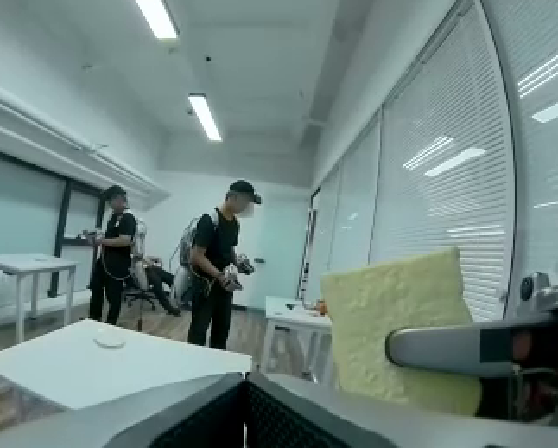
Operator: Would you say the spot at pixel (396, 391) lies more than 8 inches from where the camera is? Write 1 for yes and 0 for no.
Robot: 0
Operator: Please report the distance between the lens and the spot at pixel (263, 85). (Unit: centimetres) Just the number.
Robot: 337.7
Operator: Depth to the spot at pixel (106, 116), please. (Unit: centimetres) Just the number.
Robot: 302.7
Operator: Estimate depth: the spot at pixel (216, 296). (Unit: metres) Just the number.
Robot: 2.098
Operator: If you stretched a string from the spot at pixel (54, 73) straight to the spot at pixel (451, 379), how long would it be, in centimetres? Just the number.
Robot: 353.8
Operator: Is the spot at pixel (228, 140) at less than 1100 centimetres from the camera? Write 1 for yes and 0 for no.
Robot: 1
